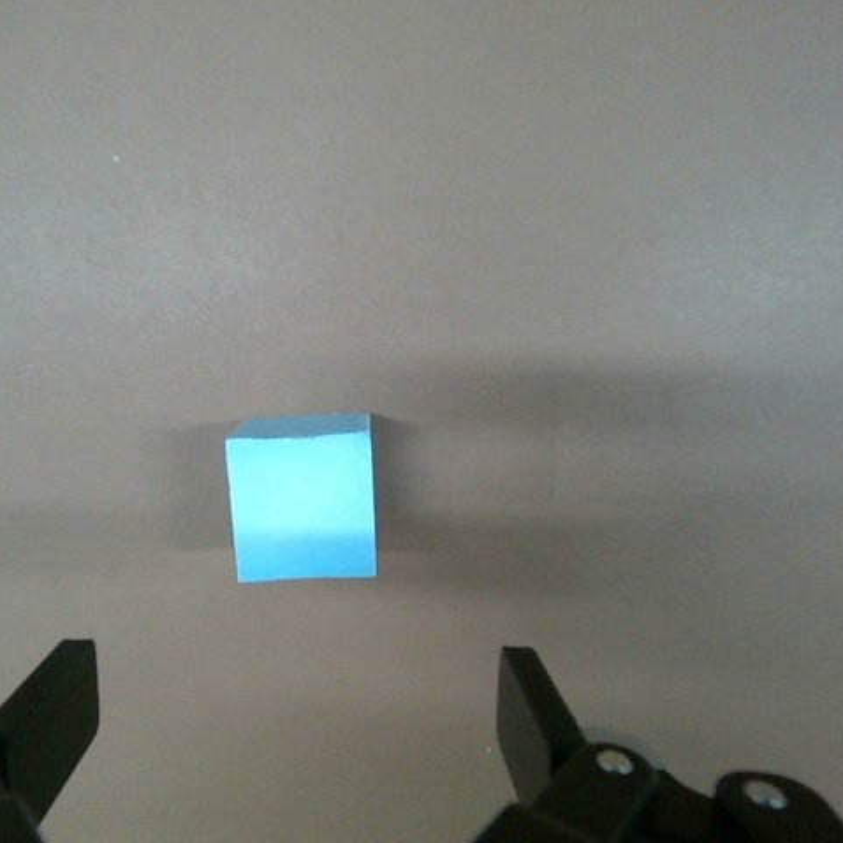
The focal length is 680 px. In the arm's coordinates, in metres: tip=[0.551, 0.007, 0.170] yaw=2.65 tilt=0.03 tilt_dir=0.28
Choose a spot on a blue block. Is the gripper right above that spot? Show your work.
Blue block: at (301, 498)
Where the gripper would land: (323, 551)
Offset right in the picture ≈ -0.008 m
Offset up in the picture ≈ 0.023 m
Picture right, in the arm's axes = (cos(yaw), sin(yaw)) = (cos(2.65), sin(2.65)) = (-0.882, 0.472)
Picture up, in the arm's axes = (-sin(yaw), cos(yaw)) = (-0.472, -0.882)
Move = offset right × picture right + offset up × picture up = -0.008 × (-0.882, 0.472) + 0.023 × (-0.472, -0.882) = (-0.004, -0.024) m
Target = tip + move = (0.551, 0.007) + (-0.004, -0.024) = (0.547, -0.017) m
Length of the move = √((-0.004)² + (-0.024)²) = 0.024 m
Lined up (within 0.02 m)? 0.024 ≥ 0.02, so no
